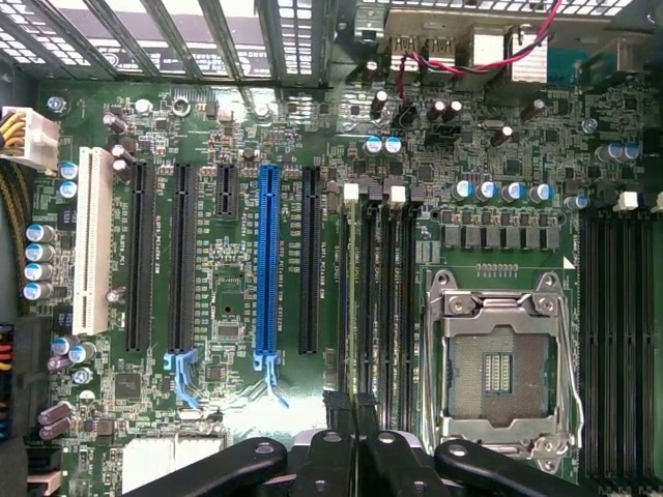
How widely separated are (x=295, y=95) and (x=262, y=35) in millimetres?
46

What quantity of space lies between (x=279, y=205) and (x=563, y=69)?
16.4 cm

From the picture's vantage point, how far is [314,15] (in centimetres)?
14.8

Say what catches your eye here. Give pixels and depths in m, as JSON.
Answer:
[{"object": "CPU socket", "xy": [497, 362], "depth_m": 0.206}]

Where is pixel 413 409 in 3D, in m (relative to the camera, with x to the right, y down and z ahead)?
(0.042, 0.079, 0.205)

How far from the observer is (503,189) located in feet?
0.686

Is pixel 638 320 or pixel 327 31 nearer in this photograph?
pixel 327 31

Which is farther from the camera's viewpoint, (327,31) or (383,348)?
(383,348)

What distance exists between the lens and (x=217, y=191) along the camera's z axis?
20.1cm

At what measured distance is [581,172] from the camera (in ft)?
0.706

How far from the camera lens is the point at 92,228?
0.188 m

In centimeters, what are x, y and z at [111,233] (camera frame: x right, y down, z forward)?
(-10.8, -1.0, 20.0)

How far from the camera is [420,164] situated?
21.1cm

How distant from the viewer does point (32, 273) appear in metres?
0.190

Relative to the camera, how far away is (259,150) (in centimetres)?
20.6

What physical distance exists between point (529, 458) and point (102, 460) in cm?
21.3

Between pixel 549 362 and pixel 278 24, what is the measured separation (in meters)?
0.203

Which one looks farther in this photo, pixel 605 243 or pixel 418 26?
pixel 605 243
